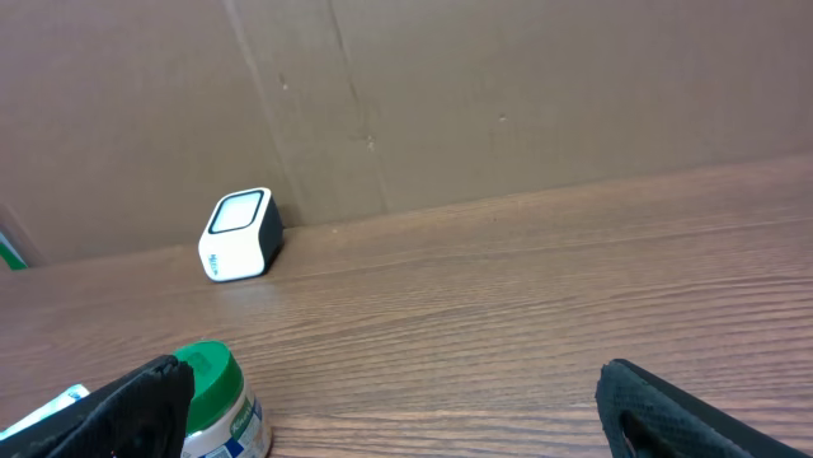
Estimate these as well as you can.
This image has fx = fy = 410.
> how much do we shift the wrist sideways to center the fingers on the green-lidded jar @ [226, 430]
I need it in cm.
Left by 11.4 centimetres.
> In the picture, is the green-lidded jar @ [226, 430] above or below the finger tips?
Below.
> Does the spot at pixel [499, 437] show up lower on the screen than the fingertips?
Yes.
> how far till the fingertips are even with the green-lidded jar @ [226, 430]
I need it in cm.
11.3 centimetres.
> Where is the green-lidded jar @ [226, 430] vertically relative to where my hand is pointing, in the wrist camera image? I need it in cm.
Down by 15.8 centimetres.
